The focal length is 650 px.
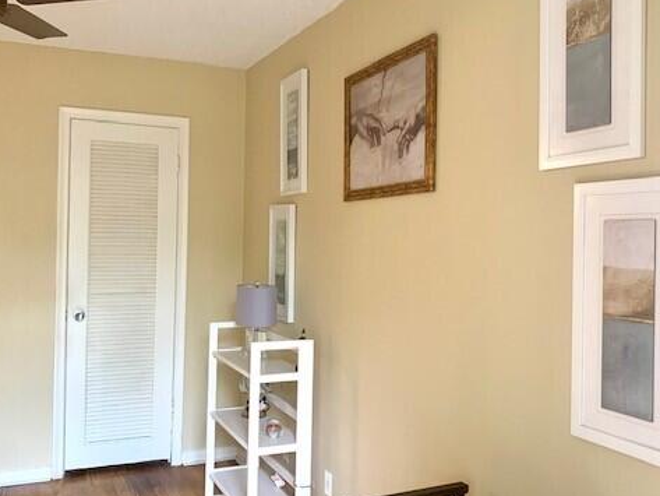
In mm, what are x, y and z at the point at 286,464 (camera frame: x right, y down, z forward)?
(-225, 1120, 3386)

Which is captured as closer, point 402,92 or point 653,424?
point 653,424

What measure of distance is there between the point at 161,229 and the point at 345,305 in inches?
65.3

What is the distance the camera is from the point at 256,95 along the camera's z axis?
4.13 metres

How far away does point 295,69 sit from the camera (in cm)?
350

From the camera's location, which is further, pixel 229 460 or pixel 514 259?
pixel 229 460

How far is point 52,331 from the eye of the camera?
3.83 meters

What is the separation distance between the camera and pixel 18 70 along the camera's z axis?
12.3 ft

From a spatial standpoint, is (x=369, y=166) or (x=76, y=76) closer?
(x=369, y=166)

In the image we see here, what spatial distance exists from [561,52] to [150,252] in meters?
2.96

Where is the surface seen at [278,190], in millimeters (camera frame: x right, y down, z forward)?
(-299, -332, 3740)

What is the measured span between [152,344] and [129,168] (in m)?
1.11

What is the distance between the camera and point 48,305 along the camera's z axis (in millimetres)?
3819

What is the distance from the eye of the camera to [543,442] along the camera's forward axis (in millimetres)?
1801

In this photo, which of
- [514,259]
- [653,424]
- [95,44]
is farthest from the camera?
[95,44]

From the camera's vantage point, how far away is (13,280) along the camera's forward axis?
3746mm

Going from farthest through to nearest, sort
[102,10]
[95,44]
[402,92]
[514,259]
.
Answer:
[95,44] > [102,10] > [402,92] > [514,259]

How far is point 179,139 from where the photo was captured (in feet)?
13.5

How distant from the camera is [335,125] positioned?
9.87 feet

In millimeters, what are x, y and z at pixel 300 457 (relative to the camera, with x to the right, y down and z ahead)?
(-135, 959, 2994)

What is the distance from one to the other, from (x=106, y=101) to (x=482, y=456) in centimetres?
306

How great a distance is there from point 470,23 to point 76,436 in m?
3.28

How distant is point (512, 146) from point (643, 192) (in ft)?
1.64
